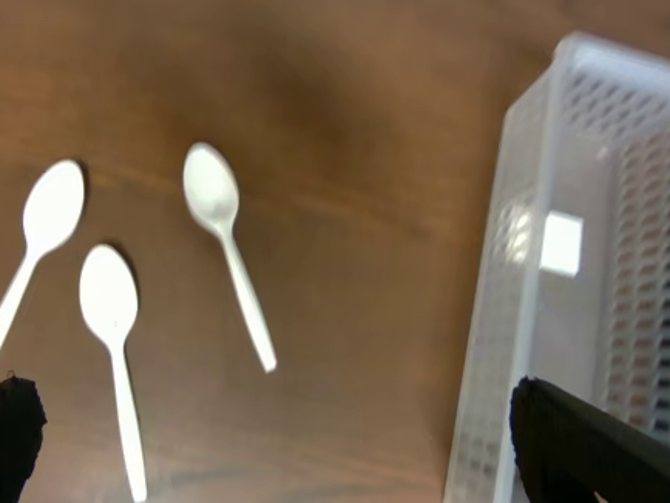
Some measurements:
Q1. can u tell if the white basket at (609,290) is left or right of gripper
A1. Right

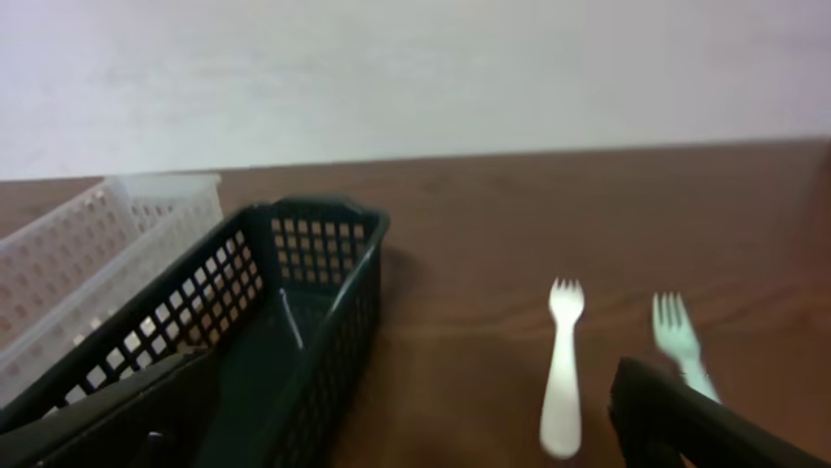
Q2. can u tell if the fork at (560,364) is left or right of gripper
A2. Right

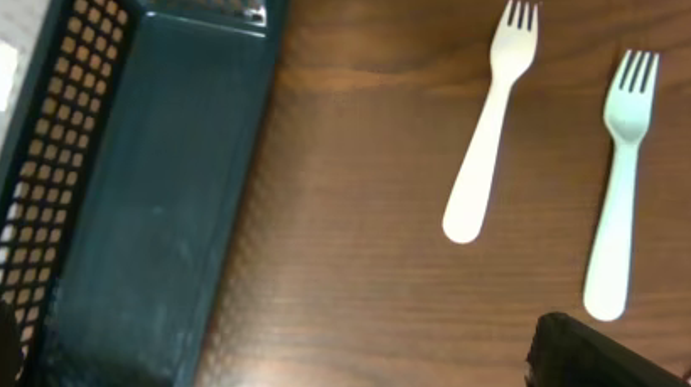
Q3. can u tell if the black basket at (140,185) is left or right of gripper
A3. Left

